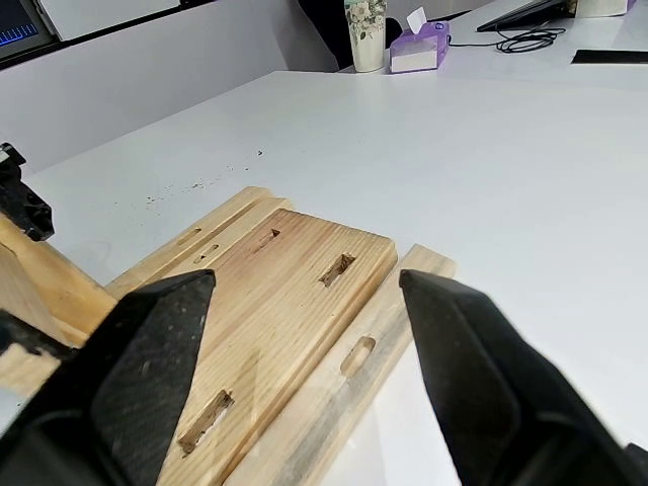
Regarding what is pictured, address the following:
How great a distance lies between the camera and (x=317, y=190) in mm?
372

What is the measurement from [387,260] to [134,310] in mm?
178

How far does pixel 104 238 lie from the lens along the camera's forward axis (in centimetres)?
40.5

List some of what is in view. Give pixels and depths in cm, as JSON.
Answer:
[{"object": "board", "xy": [273, 295], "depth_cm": 21.5}]

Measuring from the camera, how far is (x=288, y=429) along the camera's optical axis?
5.98 inches

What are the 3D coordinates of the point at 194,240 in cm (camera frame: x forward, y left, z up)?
(30.4, 12.1, 2.0)

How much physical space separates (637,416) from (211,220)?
34.6 centimetres

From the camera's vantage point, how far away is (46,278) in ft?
0.531

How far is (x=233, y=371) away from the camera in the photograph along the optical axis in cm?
17.8

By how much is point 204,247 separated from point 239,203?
0.071 meters

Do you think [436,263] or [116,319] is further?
[436,263]

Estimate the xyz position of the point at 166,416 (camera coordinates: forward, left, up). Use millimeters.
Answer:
(71, 35, -36)

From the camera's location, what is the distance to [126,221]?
0.428m

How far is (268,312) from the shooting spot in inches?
8.03

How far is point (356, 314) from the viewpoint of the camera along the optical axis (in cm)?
20.0

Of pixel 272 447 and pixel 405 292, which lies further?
pixel 272 447

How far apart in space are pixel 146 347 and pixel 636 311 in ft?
0.856
